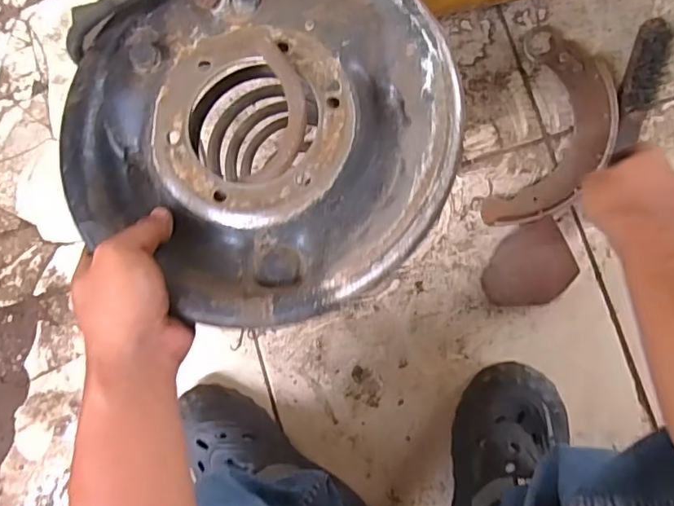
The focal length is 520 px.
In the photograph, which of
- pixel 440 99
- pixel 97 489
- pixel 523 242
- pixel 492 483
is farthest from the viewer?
pixel 523 242

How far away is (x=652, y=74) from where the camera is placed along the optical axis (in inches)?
22.51

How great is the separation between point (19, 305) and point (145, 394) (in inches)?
20.27

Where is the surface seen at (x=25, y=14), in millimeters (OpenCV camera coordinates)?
(-435, -333, 678)

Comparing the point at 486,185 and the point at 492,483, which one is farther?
the point at 486,185

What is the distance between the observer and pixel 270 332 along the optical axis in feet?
2.14

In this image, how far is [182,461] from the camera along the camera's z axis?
0.29 m

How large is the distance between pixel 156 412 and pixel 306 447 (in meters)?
0.39

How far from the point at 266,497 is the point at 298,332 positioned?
0.19 metres

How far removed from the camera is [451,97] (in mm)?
328

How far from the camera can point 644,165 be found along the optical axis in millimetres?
448

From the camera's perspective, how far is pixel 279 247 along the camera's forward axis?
0.34 meters

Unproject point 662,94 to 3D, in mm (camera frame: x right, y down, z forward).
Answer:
(364, -179, 606)

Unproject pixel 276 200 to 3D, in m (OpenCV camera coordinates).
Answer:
(-0.040, -0.034, 0.338)

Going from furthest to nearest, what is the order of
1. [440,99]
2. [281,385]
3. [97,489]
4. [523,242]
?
[281,385], [523,242], [440,99], [97,489]

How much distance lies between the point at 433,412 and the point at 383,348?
0.297 ft

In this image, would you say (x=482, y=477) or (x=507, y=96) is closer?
(x=482, y=477)

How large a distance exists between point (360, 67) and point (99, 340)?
0.24 metres

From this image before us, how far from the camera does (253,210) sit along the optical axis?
339 millimetres

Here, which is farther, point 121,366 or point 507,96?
point 507,96

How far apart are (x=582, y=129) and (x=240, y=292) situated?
46.2 centimetres

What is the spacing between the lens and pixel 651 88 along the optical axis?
1.881ft

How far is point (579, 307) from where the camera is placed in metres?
0.62
